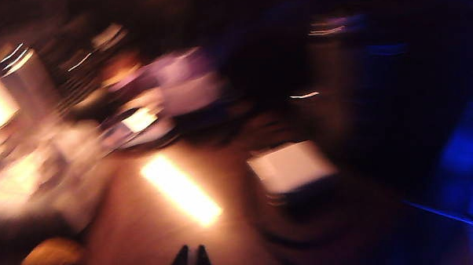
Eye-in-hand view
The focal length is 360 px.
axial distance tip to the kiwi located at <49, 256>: 0.19m.
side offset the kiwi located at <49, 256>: 0.19m to the left.
